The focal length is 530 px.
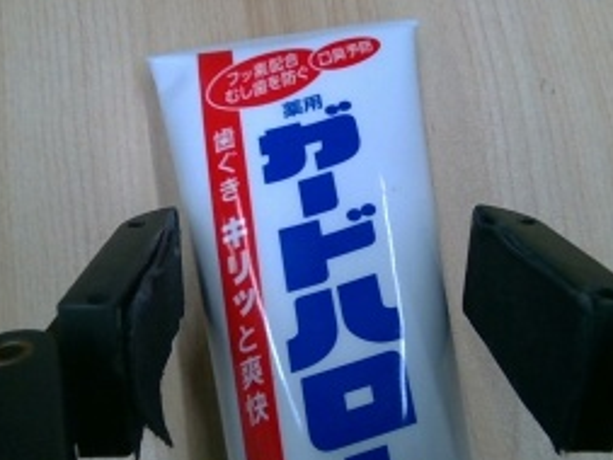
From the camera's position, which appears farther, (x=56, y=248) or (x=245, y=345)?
(x=56, y=248)

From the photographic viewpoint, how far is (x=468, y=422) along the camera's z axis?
118 millimetres

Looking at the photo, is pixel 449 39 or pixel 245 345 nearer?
pixel 245 345

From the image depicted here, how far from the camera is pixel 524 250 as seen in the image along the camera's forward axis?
8.1cm

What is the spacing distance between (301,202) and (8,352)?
0.180 ft

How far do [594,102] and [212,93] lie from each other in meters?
0.095

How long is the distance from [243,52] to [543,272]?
0.073m

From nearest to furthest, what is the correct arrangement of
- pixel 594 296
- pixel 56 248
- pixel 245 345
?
pixel 594 296 → pixel 245 345 → pixel 56 248

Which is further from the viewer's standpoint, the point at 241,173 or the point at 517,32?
the point at 517,32

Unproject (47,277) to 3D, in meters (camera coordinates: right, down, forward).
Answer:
(-0.059, 0.011, 0.118)

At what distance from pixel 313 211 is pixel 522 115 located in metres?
0.066

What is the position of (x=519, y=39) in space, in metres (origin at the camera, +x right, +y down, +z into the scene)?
(0.054, -0.049, 0.135)

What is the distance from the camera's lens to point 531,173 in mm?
129

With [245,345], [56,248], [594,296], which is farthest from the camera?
[56,248]

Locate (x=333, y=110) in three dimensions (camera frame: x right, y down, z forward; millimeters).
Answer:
(5, -24, 106)

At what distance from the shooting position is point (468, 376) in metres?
0.119

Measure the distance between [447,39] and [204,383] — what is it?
102mm

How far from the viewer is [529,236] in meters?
0.084

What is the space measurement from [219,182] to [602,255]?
91 millimetres

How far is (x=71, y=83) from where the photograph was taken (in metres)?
0.126

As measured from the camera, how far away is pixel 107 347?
0.065 m

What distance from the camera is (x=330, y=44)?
112 millimetres

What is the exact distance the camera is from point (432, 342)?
0.327ft
